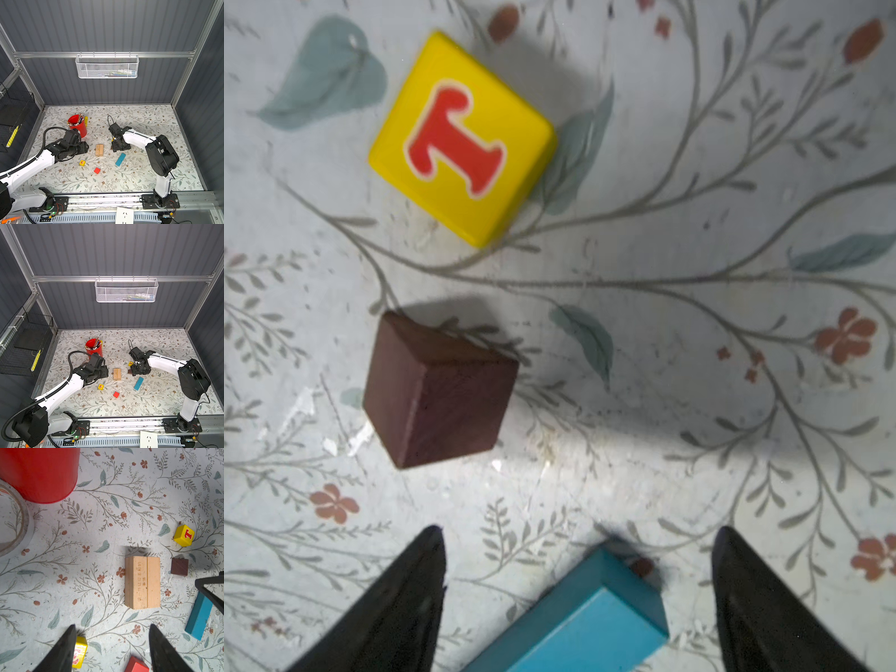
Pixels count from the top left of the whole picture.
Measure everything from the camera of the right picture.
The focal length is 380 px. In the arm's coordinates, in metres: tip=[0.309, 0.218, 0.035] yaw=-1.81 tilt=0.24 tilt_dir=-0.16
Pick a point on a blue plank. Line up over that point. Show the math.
Blue plank: at (585, 622)
Spot straight below the gripper: (576, 482)
Error right in the picture ~ 0.003 m
Error up in the picture ~ -0.036 m
Picture right, in the arm's axes = (cos(yaw), sin(yaw)) = (cos(-1.81), sin(-1.81)) = (-0.237, -0.972)
Picture up, in the arm's axes = (-sin(yaw), cos(yaw)) = (0.972, -0.237)
Move = error right * picture right + error up * picture up = 0.003 * (-0.237, -0.972) + (-0.036) * (0.972, -0.237) = (-0.036, 0.006) m
New position = tip + move = (0.309, 0.218) + (-0.036, 0.006) = (0.273, 0.224) m
Distance to move = sqrt((-0.036)**2 + 0.006**2) = 0.036 m
Lined up before the move (within 0.02 m)? 0.036 >= 0.02, so no
